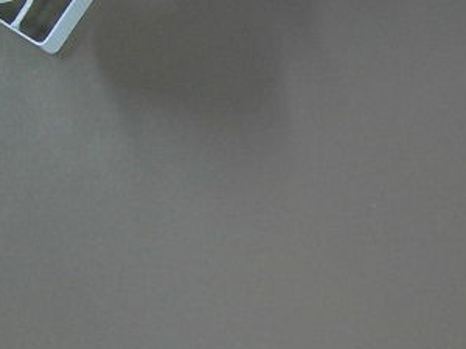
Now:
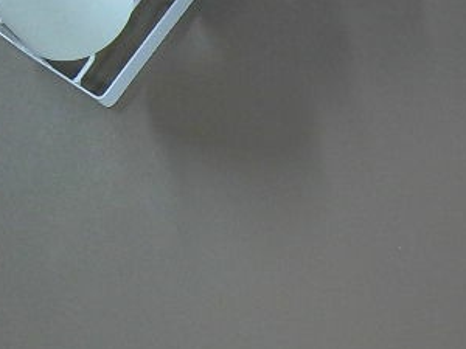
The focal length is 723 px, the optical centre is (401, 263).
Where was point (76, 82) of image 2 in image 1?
[15, 27]
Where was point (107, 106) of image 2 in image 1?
[51, 52]
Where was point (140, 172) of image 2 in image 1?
[91, 126]
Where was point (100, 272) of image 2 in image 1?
[52, 236]
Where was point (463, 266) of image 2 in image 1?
[444, 223]
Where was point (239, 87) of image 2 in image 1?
[196, 29]
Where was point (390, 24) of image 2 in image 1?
out of view
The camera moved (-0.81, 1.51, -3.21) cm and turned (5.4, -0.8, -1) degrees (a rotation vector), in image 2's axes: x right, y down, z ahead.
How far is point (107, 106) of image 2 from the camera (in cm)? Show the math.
Same point in image 1: (51, 52)
Lens distortion: small
Corrected for the turn = (51, 52) rotated by (-5.4, 0.8, 1) degrees = (74, 120)
Shift in x = 74 - 107 = -33 px
Pixels from centre = 74 - 401 = -327 px
Depth = (focal length * move right - pixels from centre * move ahead) / shift = (723 * (-0.81) - (-327) * (-3.21)) / (-33) = (-585.63 - 1049.67) / (-33) = -1635.3 / (-33) = 49.6 cm
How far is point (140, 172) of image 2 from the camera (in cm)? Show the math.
Same point in image 1: (91, 126)
Lens distortion: small
Corrected for the turn = (91, 126) rotated by (-5.4, 0.8, 1) degrees = (109, 191)
Shift in x = 109 - 140 = -31 px
Pixels from centre = 109 - 401 = -292 px
Depth = (focal length * move right - pixels from centre * move ahead) / shift = (723 * (-0.81) - (-292) * (-3.21)) / (-31) = (-585.63 - 937.32) / (-31) = -1522.95 / (-31) = 49.1 cm
